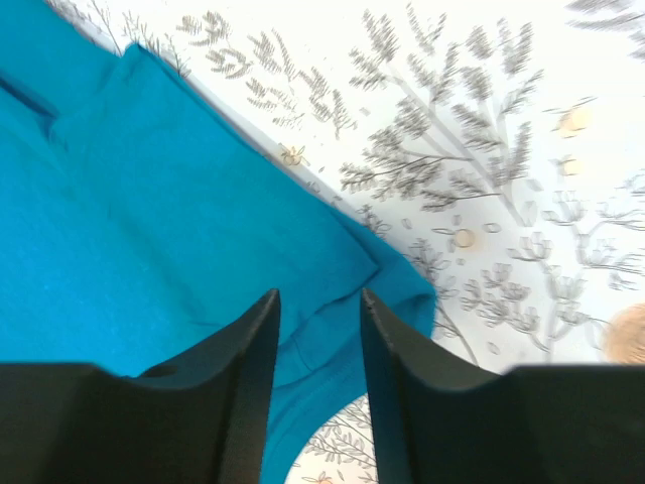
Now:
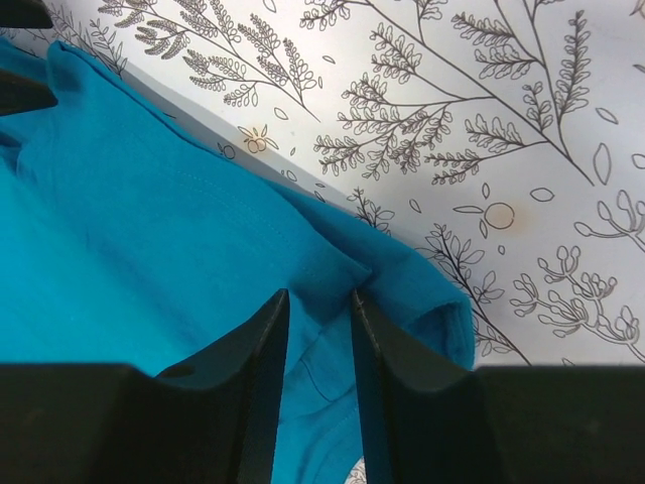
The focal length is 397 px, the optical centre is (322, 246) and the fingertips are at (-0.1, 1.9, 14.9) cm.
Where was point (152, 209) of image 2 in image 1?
[185, 193]
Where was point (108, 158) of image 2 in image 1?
[152, 145]
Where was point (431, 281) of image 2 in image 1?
[413, 278]
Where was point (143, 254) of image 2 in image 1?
[163, 231]
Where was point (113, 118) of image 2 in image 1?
[169, 114]
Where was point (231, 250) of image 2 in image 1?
[252, 237]
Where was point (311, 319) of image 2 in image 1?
[310, 301]
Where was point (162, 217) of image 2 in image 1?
[193, 201]
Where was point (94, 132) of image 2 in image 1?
[145, 121]
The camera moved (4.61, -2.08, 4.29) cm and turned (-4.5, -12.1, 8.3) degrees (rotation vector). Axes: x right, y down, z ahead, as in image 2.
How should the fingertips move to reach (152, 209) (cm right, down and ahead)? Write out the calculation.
In image 1: (185, 193)
Lens distortion: small
Corrected for the turn = (185, 193) rotated by (4.5, 12.1, -8.3) degrees = (264, 178)
Disparity in x = 264 − 152 = 112 px
Pixels from centre = 264 − 322 = -58 px
Depth = (focal length × move right − pixels from centre × move ahead) ÷ disparity = (397 × 4.61 − (-58) × 4.29) ÷ 112 = (1830.17 − (-248.82)) ÷ 112 = 2078.99 ÷ 112 = 18.6 cm
Right of the camera = (x − centre x) × depth ÷ focal length = (152 − 322) × 18.6 ÷ 397 = -8.0 cm
Down from the camera = (y − centre y) × depth ÷ focal length = (209 − 246) × 18.6 ÷ 397 = -1.7 cm
From the fingertips = (right, down, depth) − fingertips = (-8.0, -1.7, 18.6) − (-0.1, 1.9, 14.9) = (-7.9, -3.6, 3.7) cm
Between the fingers? no
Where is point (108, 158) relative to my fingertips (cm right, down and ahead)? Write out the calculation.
In image 1: (152, 145)
Lens distortion: small
Corrected for the turn = (152, 145) rotated by (4.5, 12.1, -8.3) degrees = (228, 138)
Disparity in x = 228 − 108 = 120 px
Pixels from centre = 228 − 322 = -94 px
Depth = (focal length × move right − pixels from centre × move ahead) ÷ disparity = (397 × 4.61 − (-94) × 4.29) ÷ 120 = (1830.17 − (-403.26)) ÷ 120 = 2233.43 ÷ 120 = 18.6 cm
Right of the camera ≈ -10.2 cm
Down from the camera ≈ -4.1 cm
From the fingertips = (right, down, depth) − fingertips = (-10.2, -4.1, 18.6) − (-0.1, 1.9, 14.9) = (-10.1, -6.0, 3.7) cm
Between the fingers? no
